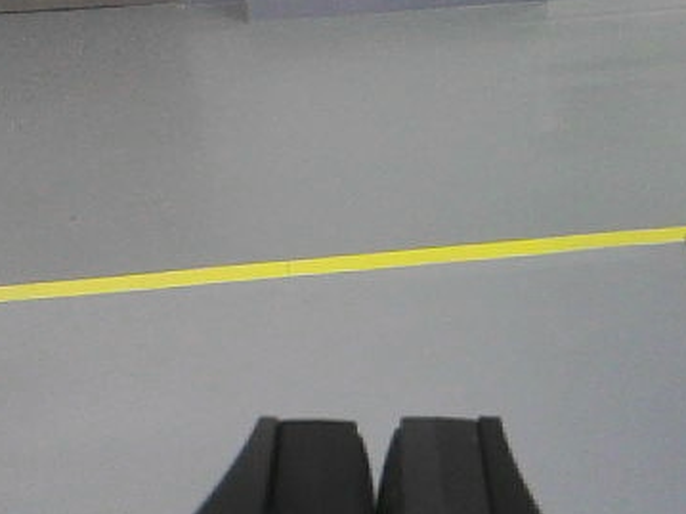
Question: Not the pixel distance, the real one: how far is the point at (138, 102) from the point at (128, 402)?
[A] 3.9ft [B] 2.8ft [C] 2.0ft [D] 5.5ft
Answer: A

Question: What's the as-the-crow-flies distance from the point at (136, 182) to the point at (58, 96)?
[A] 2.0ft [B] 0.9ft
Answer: A

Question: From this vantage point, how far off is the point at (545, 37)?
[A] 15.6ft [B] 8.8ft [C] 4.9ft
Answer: B

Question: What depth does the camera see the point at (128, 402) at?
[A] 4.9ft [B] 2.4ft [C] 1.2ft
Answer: A

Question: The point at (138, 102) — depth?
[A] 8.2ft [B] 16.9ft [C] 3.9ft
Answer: A

